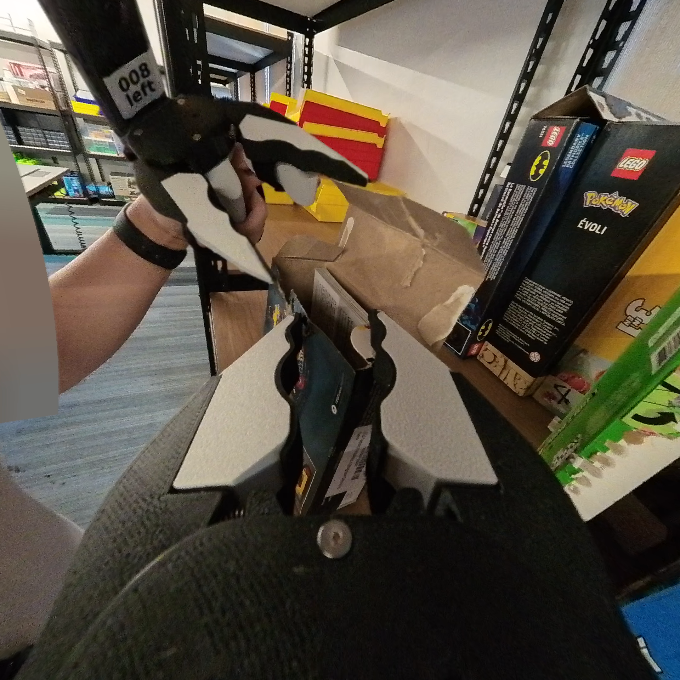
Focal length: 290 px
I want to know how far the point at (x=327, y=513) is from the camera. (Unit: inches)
8 inches
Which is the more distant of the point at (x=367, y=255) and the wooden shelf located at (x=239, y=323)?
the wooden shelf located at (x=239, y=323)
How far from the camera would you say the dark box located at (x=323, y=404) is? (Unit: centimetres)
15 centimetres
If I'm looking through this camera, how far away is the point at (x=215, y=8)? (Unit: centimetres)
149 centimetres
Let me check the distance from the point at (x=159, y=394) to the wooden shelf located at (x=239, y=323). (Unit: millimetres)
1666 millimetres
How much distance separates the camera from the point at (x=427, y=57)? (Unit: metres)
0.77 metres
